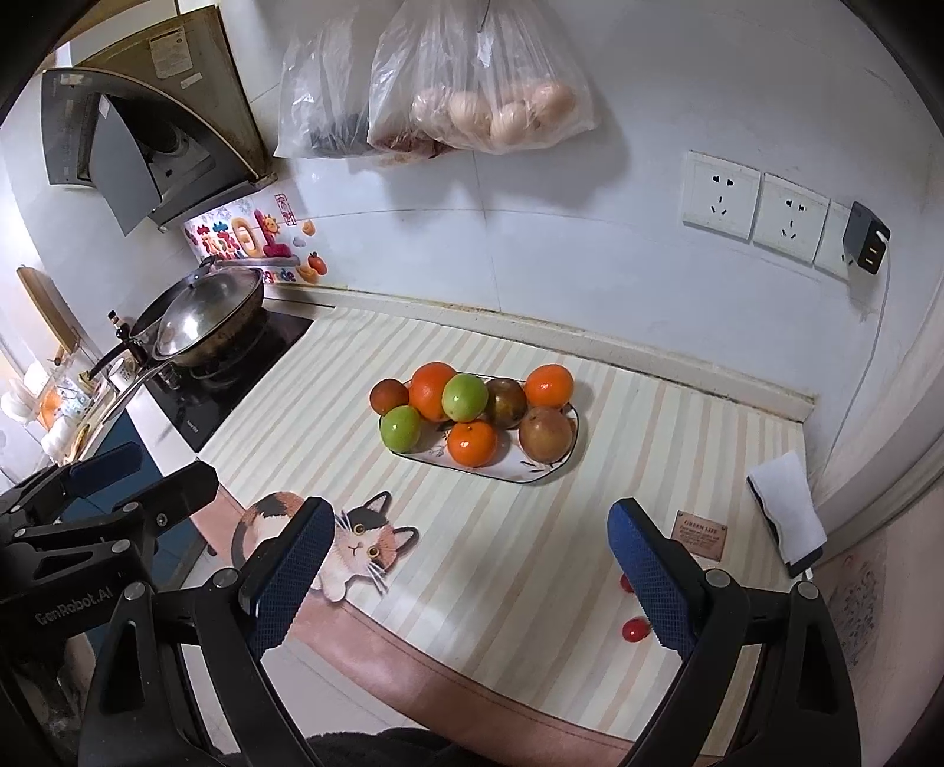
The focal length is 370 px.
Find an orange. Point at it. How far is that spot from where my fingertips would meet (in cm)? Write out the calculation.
Where the fingertips would meet: at (472, 501), depth ≈ 12.9 cm
Orange: at (548, 387), depth ≈ 45.4 cm
Forward = object depth − fingertip depth = 45.4 − 12.9 = 32.5 cm
Right of the fingertips ≈ 9.9 cm
Down from the fingertips ≈ -5.4 cm
Distance = √(forward² + right² + down²) = √(32.5² + 9.9² + (-5.4)²) = 34.4 cm
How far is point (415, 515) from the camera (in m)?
0.450
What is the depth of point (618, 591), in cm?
34.3
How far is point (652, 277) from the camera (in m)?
0.420
